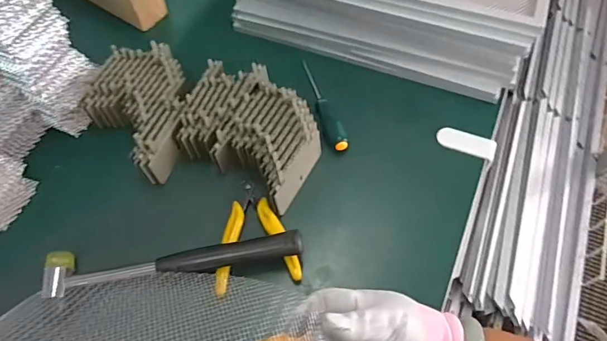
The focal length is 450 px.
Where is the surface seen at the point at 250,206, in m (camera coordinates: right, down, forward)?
(-0.054, 0.036, 0.451)

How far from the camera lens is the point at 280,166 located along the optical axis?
0.420m

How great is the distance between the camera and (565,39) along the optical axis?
0.735m

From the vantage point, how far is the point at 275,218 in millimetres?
439

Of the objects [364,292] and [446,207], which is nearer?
[364,292]

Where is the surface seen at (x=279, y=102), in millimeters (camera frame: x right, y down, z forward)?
(-25, -71, 465)

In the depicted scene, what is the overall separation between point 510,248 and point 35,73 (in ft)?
1.882

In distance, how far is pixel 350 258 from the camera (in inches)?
23.81

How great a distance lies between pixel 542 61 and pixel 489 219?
0.299 meters

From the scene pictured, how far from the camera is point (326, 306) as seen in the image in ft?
1.116

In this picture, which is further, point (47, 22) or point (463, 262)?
point (463, 262)

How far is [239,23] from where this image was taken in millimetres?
576

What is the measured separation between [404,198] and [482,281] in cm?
14.0

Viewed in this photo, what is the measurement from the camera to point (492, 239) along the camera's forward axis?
1.873 feet

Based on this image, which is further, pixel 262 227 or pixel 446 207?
pixel 446 207

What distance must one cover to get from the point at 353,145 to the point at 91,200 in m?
0.343

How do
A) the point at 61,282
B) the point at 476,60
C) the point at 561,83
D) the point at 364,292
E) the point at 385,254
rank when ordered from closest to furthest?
the point at 364,292, the point at 61,282, the point at 476,60, the point at 385,254, the point at 561,83

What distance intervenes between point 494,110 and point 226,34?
36.3cm

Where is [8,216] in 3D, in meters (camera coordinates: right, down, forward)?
(-0.300, 0.047, 0.453)

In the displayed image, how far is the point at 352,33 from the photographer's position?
1.797 feet

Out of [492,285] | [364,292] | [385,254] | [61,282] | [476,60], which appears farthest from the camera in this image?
[385,254]

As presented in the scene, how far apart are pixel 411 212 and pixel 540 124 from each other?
9.75 inches

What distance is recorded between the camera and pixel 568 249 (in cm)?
58.5
